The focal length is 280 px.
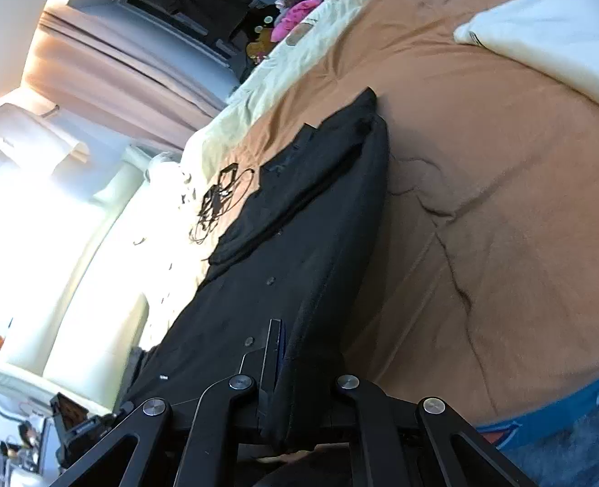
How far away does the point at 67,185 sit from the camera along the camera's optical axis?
1317 millimetres

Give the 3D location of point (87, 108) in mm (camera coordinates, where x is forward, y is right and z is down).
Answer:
(1398, -1471, -982)

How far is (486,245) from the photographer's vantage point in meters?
0.185

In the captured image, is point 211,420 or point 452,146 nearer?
point 211,420

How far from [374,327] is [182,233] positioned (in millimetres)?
1058

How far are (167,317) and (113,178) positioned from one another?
3.767 feet

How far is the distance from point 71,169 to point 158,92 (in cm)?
78.0

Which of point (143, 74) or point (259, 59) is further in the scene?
point (259, 59)

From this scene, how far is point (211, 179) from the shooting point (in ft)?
3.766

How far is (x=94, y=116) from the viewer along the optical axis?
1452 mm

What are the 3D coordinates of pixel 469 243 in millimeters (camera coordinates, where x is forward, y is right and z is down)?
(199, 138, -1)

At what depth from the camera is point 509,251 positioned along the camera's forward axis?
0.164m

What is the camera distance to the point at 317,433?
62 millimetres

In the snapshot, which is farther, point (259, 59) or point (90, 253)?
point (259, 59)

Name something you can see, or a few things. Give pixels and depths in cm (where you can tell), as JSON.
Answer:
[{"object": "blanket", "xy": [514, 198], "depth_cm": 17.8}, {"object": "cream pillow", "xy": [560, 43]}]

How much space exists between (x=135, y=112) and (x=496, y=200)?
197.3cm

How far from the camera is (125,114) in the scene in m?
1.482

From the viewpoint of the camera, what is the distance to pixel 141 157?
1672 millimetres
